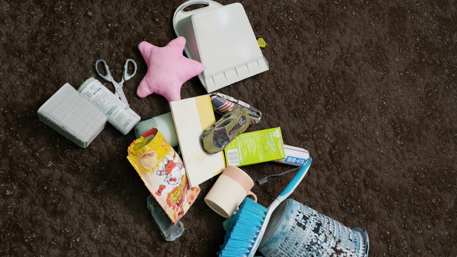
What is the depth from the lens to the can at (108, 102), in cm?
77.3
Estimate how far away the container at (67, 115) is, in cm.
73.2
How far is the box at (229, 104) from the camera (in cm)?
90.0
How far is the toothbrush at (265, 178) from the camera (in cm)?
93.3
